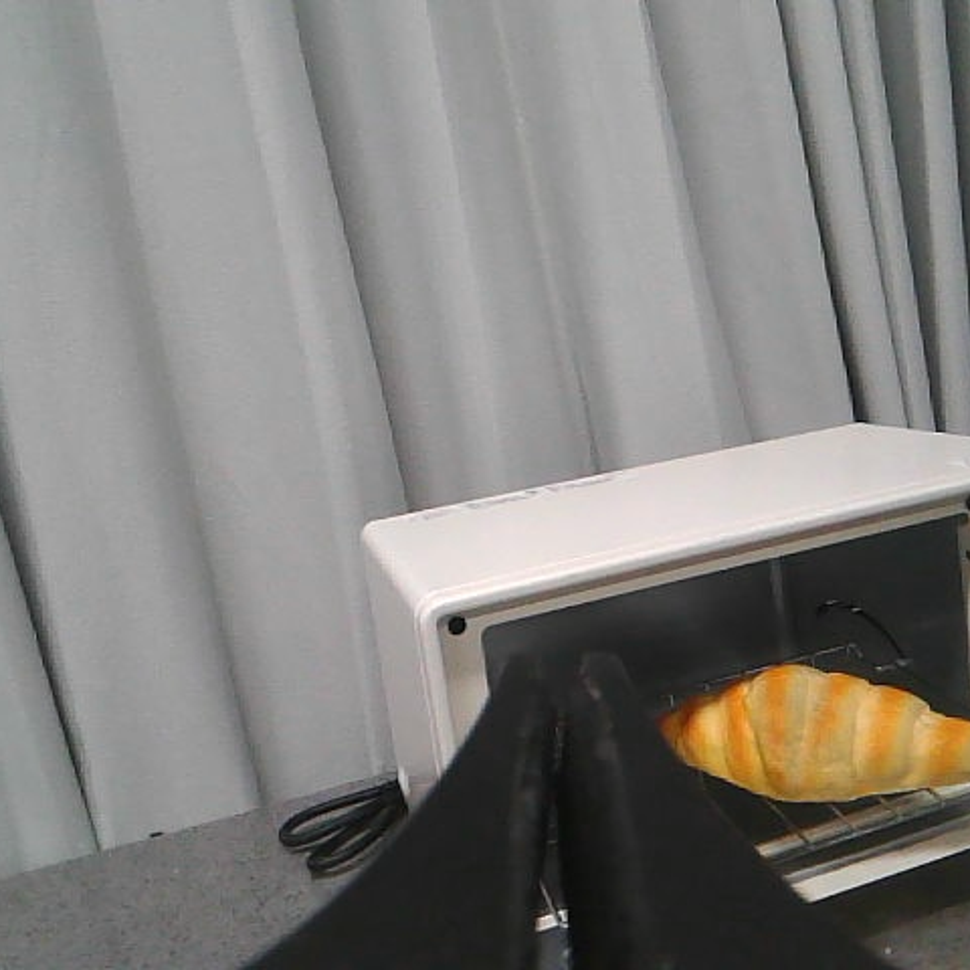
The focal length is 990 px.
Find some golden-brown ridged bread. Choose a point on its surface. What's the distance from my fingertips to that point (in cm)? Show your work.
Where the fingertips would meet: at (555, 727), depth ≈ 11.6 cm
Golden-brown ridged bread: at (793, 732), depth ≈ 45.4 cm
Forward = object depth - fingertip depth = 45.4 - 11.6 = 33.8 cm
Right of the fingertips ≈ 10.7 cm
Down from the fingertips ≈ 9.8 cm
Straight-line distance = √(forward² + right² + down²) = √(33.8² + 10.7² + 9.8²) = 36.8 cm
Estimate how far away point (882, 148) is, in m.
0.818
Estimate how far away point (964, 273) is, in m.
0.872
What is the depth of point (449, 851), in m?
0.073
